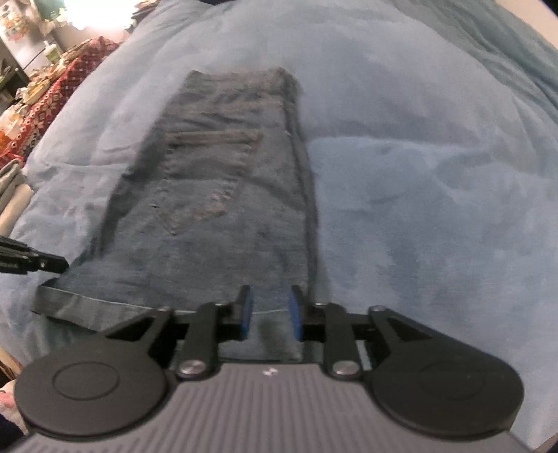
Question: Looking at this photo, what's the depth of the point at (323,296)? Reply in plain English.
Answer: The camera is separated from the point at (323,296) by 17.9 cm.

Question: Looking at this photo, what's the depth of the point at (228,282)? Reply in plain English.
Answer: The camera is separated from the point at (228,282) by 17.2 cm.

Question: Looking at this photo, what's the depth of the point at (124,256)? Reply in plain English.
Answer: The camera is separated from the point at (124,256) by 21.4 cm.

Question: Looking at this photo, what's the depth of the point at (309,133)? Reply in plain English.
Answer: The camera is separated from the point at (309,133) by 24.6 cm.

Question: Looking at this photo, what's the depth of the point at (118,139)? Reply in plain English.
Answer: The camera is separated from the point at (118,139) by 34.6 cm.

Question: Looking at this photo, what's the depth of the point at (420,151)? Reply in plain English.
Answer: The camera is separated from the point at (420,151) by 20.7 cm.

